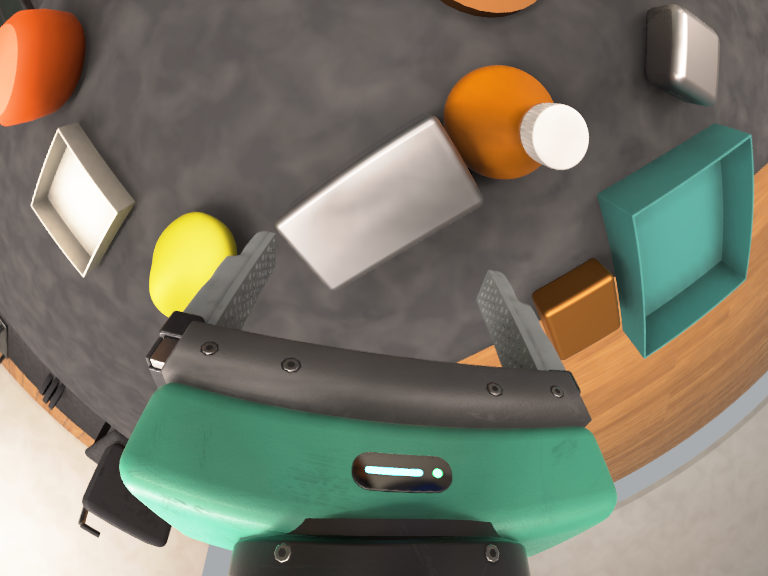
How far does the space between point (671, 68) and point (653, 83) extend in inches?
1.20

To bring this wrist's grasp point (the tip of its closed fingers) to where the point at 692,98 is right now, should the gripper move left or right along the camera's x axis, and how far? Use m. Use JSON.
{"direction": "right", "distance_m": 0.262}

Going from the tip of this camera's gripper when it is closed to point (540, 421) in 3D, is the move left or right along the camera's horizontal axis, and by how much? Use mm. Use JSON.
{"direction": "right", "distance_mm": 40}

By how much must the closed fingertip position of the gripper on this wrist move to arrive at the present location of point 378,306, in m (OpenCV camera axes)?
(-0.004, 0.028, 0.140)

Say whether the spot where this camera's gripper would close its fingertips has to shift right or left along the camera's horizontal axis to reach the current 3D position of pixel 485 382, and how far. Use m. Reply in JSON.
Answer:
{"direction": "right", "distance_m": 0.027}

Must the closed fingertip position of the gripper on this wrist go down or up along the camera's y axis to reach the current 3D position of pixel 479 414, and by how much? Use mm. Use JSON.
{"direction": "down", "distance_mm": 40}

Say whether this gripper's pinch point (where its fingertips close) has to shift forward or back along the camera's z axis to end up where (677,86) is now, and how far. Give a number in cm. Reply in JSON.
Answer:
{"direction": "back", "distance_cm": 2.4}

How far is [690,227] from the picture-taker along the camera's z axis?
24.4 cm

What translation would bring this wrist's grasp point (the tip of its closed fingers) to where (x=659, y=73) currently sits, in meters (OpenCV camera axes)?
(0.225, -0.164, -0.016)

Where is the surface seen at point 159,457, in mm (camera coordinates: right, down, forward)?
(-41, 31, 42)

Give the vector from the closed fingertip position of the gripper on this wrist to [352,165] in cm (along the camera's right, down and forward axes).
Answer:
(-1.8, -6.5, 2.4)

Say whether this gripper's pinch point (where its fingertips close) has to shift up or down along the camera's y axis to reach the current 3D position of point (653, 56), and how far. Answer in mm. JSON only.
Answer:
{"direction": "up", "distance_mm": 181}

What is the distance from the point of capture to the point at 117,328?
0.327 m

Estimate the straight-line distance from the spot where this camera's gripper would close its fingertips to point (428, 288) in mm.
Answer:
136

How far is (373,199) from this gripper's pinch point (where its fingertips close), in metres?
0.056

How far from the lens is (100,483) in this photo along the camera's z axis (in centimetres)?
93.5

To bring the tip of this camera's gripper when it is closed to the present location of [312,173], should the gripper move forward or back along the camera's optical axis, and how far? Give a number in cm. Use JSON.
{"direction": "forward", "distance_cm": 7.1}

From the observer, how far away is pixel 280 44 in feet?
0.586

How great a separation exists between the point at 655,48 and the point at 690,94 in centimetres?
4.8

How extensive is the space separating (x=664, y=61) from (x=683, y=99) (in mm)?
53
